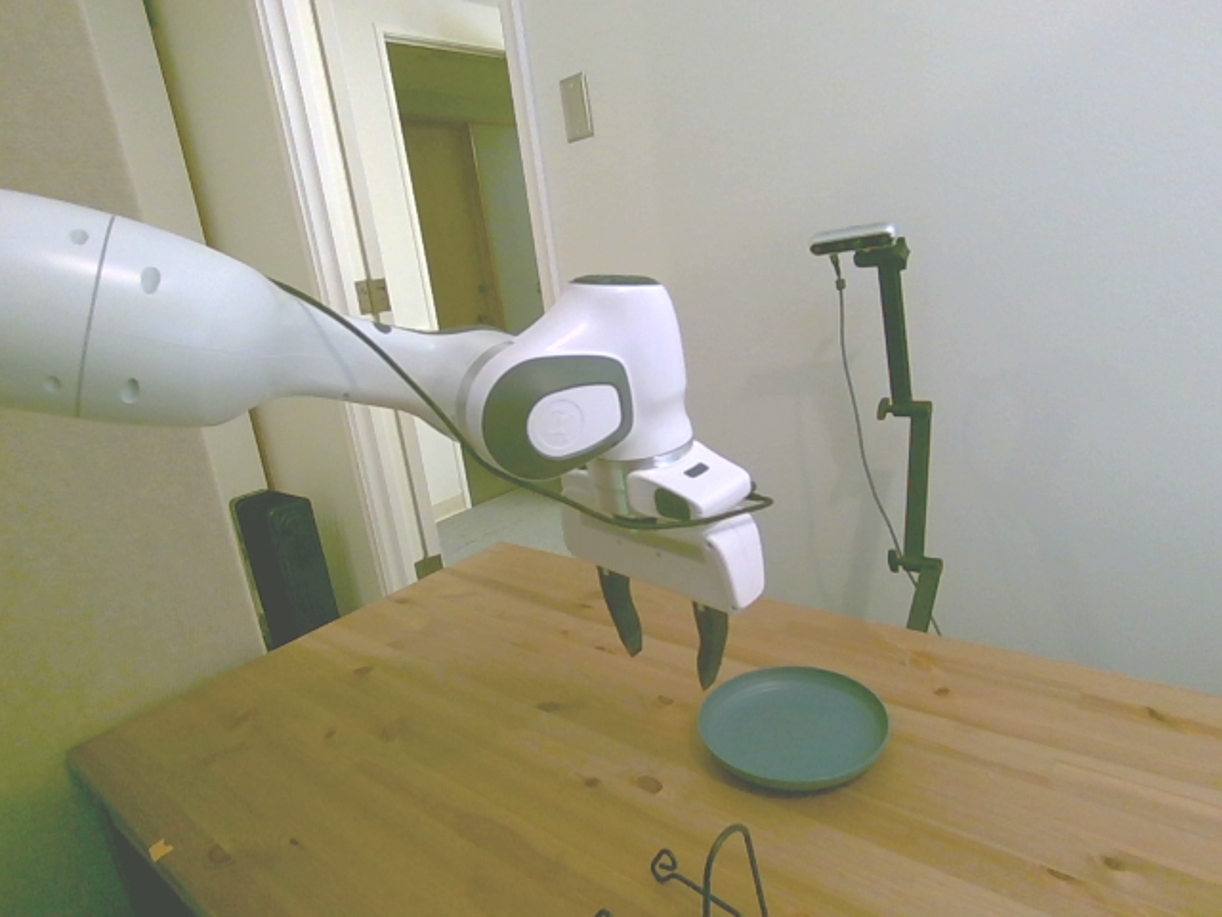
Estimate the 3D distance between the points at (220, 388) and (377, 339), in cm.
16.0
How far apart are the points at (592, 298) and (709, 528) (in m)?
0.185
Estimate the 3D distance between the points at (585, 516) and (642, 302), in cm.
21.5
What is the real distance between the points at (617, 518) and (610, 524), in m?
0.037
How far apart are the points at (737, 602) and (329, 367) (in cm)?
34.2
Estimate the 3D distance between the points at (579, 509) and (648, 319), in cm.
20.4
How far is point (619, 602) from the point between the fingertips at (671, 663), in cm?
7.3
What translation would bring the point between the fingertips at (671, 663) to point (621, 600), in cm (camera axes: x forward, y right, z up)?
-0.1, -4.5, 5.8
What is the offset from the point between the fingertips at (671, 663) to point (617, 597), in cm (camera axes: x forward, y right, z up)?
0.0, -4.9, 6.1
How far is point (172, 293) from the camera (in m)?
0.370
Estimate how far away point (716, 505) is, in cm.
54.3
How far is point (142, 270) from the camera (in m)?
0.364
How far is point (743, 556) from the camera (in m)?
0.559
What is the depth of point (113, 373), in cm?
36.3
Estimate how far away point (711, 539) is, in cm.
54.7
